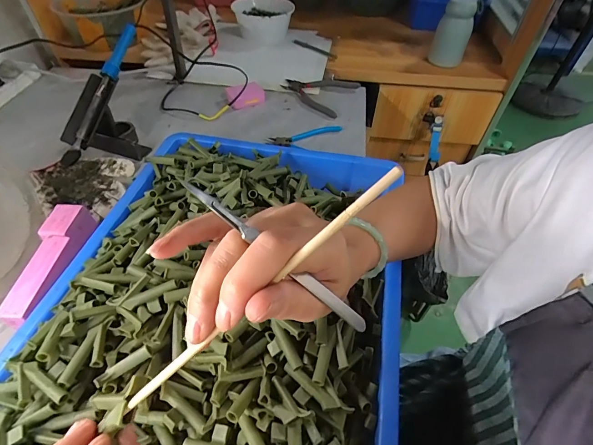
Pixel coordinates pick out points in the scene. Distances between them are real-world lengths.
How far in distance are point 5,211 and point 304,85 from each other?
2.097 feet

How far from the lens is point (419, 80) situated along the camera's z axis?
85.8cm

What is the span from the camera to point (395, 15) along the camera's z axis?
1113mm

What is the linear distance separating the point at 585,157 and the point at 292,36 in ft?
3.070

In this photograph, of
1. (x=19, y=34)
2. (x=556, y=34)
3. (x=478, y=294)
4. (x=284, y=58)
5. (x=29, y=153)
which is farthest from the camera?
(x=556, y=34)

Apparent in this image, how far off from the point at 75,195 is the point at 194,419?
0.449 meters

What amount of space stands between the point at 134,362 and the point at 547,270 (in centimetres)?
34.5

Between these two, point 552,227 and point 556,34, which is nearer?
point 552,227

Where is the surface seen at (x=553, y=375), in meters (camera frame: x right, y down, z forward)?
(0.170, 0.101, 0.224)

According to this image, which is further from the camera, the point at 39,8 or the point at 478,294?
the point at 39,8

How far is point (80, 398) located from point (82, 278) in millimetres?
115

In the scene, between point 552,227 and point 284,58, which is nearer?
point 552,227

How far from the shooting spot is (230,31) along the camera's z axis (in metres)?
1.014

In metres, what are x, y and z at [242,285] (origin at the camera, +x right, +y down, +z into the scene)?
(-0.024, 0.028, 0.150)

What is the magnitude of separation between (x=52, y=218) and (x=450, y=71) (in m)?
0.933

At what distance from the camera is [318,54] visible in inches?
36.76

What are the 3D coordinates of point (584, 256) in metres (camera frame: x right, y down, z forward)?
(0.196, 0.023, 0.231)

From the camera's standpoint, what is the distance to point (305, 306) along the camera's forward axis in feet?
0.577

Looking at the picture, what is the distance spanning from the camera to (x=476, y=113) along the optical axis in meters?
0.890

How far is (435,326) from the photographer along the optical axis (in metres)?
1.209

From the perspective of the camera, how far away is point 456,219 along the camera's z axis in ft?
1.105

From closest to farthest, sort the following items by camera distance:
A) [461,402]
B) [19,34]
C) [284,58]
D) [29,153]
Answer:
[461,402], [29,153], [284,58], [19,34]

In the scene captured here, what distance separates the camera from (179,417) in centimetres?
28.8
